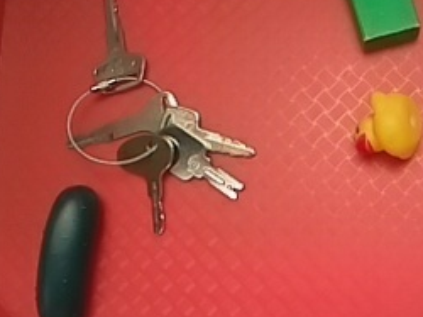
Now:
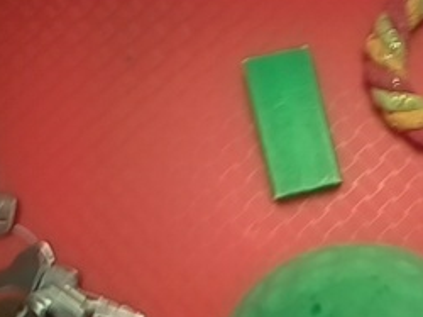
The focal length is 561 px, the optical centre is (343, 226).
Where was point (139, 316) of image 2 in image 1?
[250, 149]
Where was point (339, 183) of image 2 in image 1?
[417, 30]
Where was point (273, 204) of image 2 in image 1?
[360, 54]
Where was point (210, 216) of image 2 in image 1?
[307, 66]
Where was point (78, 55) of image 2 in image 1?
out of view
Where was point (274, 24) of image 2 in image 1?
out of view
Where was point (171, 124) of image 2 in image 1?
out of view
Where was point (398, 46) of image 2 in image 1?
out of view
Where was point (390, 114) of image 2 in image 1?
out of view
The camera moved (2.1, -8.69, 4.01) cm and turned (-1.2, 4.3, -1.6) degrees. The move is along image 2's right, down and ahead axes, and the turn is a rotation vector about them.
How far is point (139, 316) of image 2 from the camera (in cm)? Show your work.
Same point in image 1: (250, 149)
Lens distortion: small
With the camera's turn undone = (250, 149) rotated by (1.2, -4.3, 1.6) degrees = (208, 132)
Parallax in y = 132 - 316 = -184 px
Pixels from centre = 132 - 226 = -94 px
Depth = (focal length * move down - pixels from centre * move ahead) / parallax = (561 * (-8.69) - (-94) * 4.01) / (-184) = (-4875.09 - (-376.94)) / (-184) = -4498.15 / (-184) = 24.4 cm
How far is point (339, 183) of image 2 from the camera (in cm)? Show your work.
Same point in image 1: (417, 30)
Lens distortion: small
With the camera's turn undone = (417, 30) rotated by (1.2, -4.3, 1.6) degrees = (380, 20)
Parallax in y = 20 - 183 = -163 px
Pixels from centre = 20 - 226 = -206 px
Depth = (focal length * move down - pixels from centre * move ahead) / parallax = (561 * (-8.69) - (-206) * 4.01) / (-163) = (-4875.09 - (-826.06)) / (-163) = -4049.03 / (-163) = 24.8 cm
